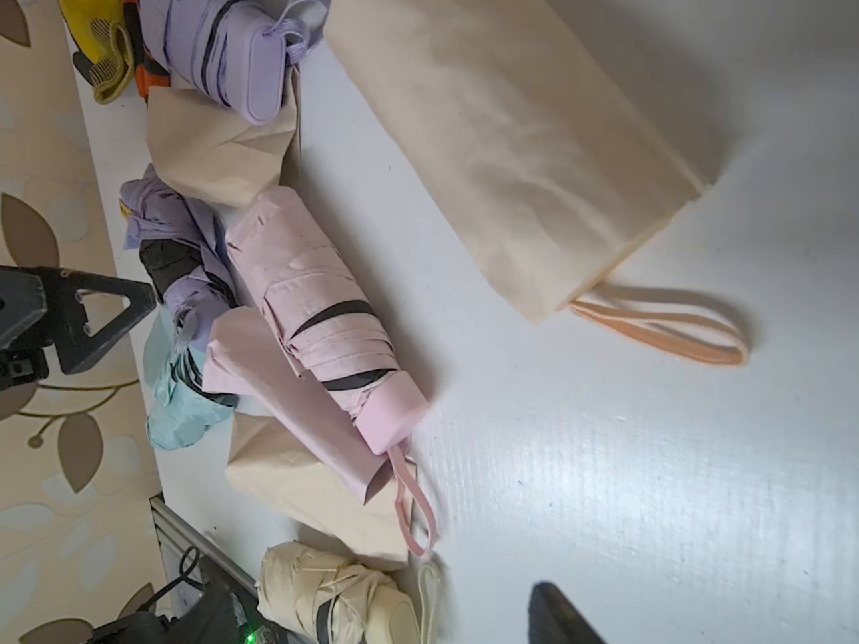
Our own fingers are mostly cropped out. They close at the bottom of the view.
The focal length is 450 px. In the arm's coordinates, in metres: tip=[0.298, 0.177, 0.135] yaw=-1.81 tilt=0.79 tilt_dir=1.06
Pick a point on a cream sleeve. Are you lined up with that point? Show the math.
Cream sleeve: pixel (510, 123)
Going straight down, the gripper lands at: (601, 423)
Offset right in the picture: about -0.036 m
Offset up in the picture: about 0.106 m
Picture right, in the arm's axes = (cos(yaw), sin(yaw)) = (cos(-1.81), sin(-1.81)) = (-0.237, -0.972)
Picture up, in the arm's axes = (-sin(yaw), cos(yaw)) = (0.972, -0.237)
Move = offset right * picture right + offset up * picture up = -0.036 * (-0.237, -0.972) + 0.106 * (0.972, -0.237) = (0.112, 0.010) m
New position = tip + move = (0.298, 0.177) + (0.112, 0.010) = (0.410, 0.187) m
Length of the move = sqrt(0.112^2 + 0.010^2) = 0.112 m
Lined up (within 0.02 m)? 0.112 >= 0.02, so no
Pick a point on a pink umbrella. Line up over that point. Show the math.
Pink umbrella: pixel (315, 311)
Going straight down, the gripper lands at: (601, 423)
Offset right in the picture: about -0.141 m
Offset up in the picture: about 0.030 m
Picture right, in the arm's axes = (cos(yaw), sin(yaw)) = (cos(-1.81), sin(-1.81)) = (-0.237, -0.972)
Picture up, in the arm's axes = (-sin(yaw), cos(yaw)) = (0.972, -0.237)
Move = offset right * picture right + offset up * picture up = -0.141 * (-0.237, -0.972) + 0.030 * (0.972, -0.237) = (0.063, 0.130) m
New position = tip + move = (0.298, 0.177) + (0.063, 0.130) = (0.361, 0.307) m
Length of the move = sqrt(0.063^2 + 0.130^2) = 0.144 m
Lined up already (within 0.02 m)? 0.144 >= 0.02, so no
